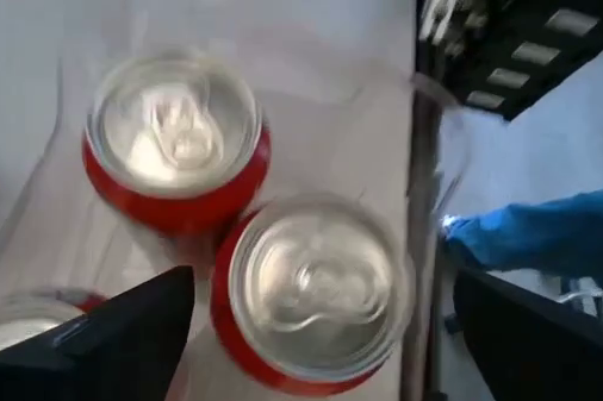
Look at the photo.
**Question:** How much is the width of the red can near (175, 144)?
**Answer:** 5.8 centimeters

